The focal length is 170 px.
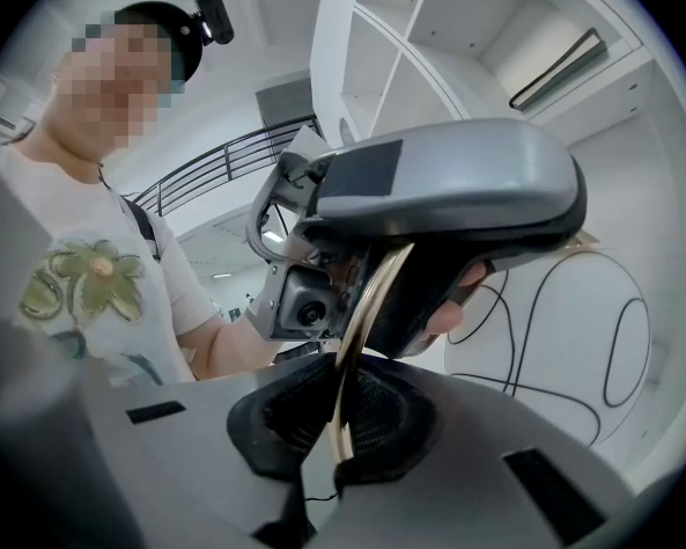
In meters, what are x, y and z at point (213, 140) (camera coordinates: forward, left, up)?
(2.198, 2.334, 2.368)

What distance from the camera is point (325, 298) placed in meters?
0.12

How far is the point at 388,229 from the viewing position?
73 mm

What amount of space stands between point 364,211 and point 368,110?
2.897 feet

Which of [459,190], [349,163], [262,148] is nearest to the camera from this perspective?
[459,190]

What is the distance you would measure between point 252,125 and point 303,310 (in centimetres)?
379.0

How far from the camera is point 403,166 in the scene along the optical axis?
0.05 meters

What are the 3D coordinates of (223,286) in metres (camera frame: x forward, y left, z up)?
(4.652, 3.567, -0.393)

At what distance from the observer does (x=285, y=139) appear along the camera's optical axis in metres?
2.34

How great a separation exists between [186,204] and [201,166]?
72.3 centimetres

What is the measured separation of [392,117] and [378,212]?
666 millimetres

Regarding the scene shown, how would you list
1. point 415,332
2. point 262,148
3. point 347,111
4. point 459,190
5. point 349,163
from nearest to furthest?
point 459,190 < point 349,163 < point 415,332 < point 347,111 < point 262,148

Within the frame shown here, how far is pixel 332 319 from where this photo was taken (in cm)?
13.3

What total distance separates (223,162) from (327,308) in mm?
3405

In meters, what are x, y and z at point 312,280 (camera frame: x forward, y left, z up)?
(0.120, 0.021, -0.004)

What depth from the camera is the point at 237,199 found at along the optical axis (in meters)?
2.17

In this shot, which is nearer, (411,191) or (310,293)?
(411,191)

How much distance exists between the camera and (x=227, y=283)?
466.2cm

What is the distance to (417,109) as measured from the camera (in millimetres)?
426

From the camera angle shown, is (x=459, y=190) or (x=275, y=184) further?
(x=275, y=184)

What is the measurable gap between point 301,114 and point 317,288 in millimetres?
3758

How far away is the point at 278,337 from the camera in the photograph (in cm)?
12.2

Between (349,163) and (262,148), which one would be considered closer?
(349,163)
